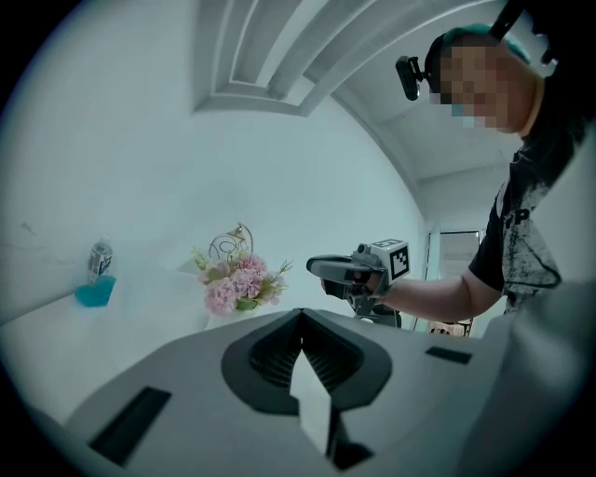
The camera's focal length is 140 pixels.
real distance the spot at (413, 133) to the spot at (181, 303) = 318.0 centimeters.
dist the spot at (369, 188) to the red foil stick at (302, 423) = Not in view.
measured distance the flowers at (237, 282) to the spot at (266, 143) = 71.7 centimeters.
